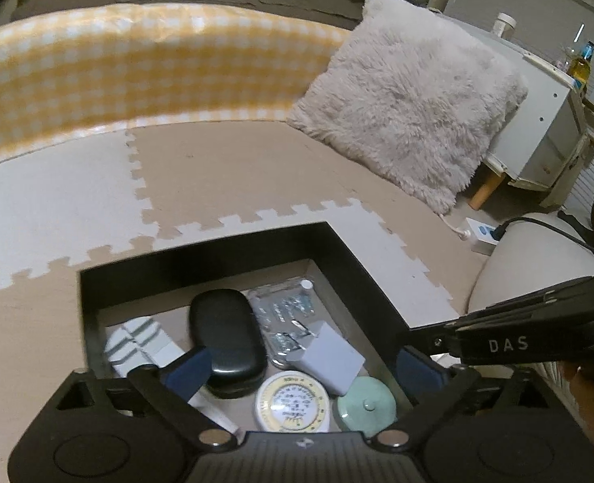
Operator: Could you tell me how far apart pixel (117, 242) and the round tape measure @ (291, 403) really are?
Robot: 22.6cm
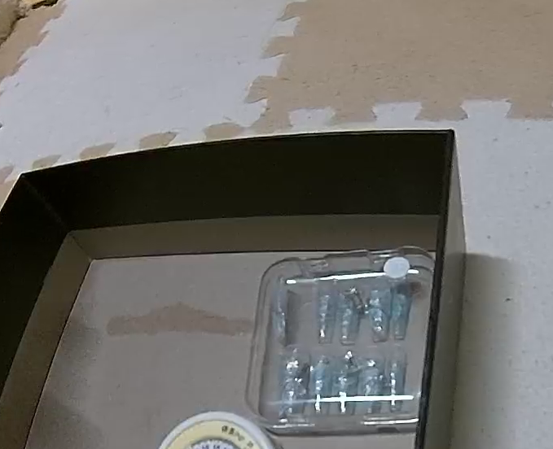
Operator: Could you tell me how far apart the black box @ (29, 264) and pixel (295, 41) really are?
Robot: 22.4cm
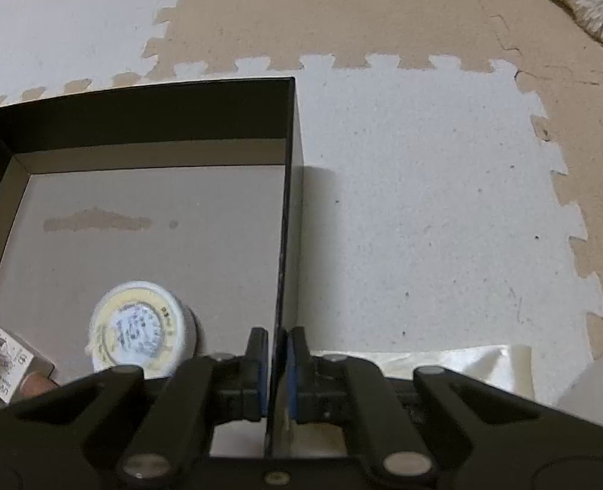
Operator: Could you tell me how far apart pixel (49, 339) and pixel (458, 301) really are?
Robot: 22.2cm
